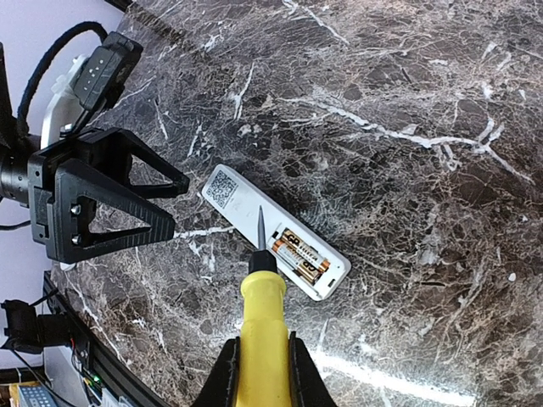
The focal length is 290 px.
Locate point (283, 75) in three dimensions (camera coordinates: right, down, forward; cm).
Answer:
(2.0, -12.8, 26.9)

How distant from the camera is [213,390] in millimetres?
63

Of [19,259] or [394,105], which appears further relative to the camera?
[19,259]

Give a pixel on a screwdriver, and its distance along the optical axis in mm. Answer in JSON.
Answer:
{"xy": [259, 315], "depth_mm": 98}

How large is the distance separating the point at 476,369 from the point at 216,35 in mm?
445

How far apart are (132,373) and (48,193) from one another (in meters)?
0.302

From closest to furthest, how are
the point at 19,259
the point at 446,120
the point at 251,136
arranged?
1. the point at 446,120
2. the point at 251,136
3. the point at 19,259

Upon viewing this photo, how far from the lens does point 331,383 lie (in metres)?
0.196

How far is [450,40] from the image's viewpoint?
0.605 feet

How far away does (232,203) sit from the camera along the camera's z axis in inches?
9.79

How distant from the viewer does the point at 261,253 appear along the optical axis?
0.130 m

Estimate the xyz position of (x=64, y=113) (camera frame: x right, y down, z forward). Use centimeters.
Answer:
(-13.7, -6.3, 16.1)

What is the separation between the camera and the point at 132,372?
0.324 metres

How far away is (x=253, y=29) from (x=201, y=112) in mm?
120

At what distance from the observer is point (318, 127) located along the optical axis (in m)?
0.240

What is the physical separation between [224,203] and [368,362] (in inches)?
6.97

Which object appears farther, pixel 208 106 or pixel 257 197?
pixel 208 106

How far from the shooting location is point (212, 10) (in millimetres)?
358
